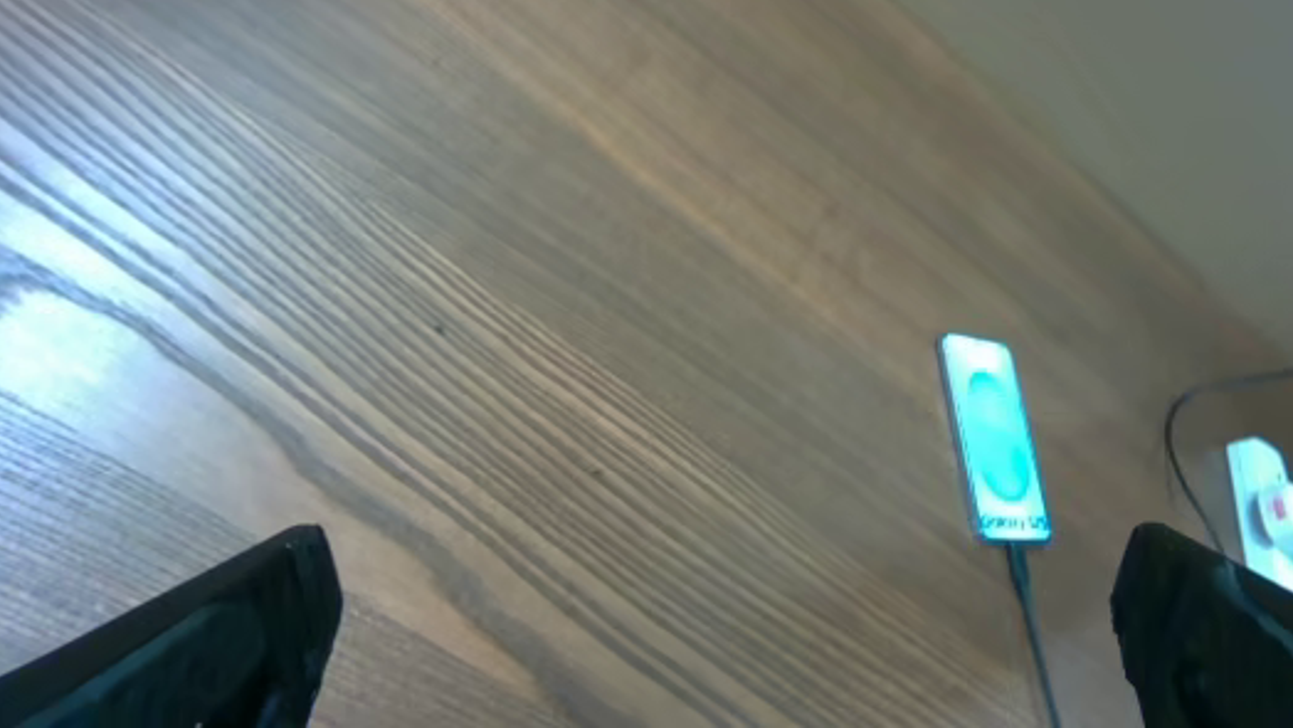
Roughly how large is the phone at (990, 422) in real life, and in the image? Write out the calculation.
True span ~ 14.2 cm
Edge pixels: (974, 339), (1014, 540)
Span in pixels = sqrt((1014 - 974)**2 + (540 - 339)**2) = 205 px
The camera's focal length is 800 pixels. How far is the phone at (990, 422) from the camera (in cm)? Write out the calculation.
Distance = focal length * true span / span in pixels = 800 * 14.2 / 205 = 55.4 cm
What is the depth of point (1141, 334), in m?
0.73
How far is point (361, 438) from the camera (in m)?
0.34
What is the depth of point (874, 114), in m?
0.66
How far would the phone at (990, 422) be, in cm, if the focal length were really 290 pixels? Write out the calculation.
Distance = focal length * true span / span in pixels = 290 * 14.2 / 205 = 20.1 cm
